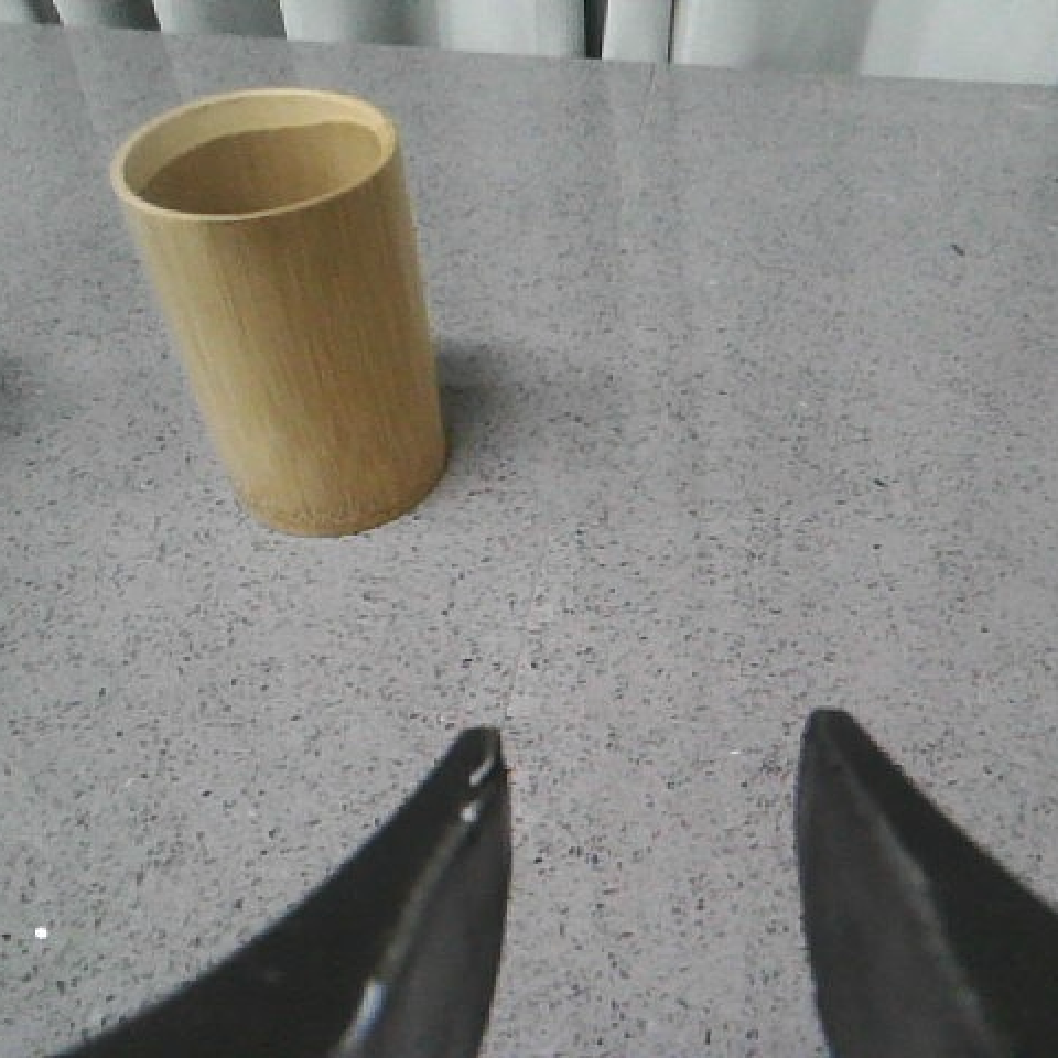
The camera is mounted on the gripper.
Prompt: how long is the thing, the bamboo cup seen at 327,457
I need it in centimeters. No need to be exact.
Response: 15 centimeters

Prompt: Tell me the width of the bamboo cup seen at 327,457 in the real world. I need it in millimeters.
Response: 76 millimeters

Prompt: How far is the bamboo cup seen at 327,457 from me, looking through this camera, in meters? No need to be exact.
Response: 0.36 meters

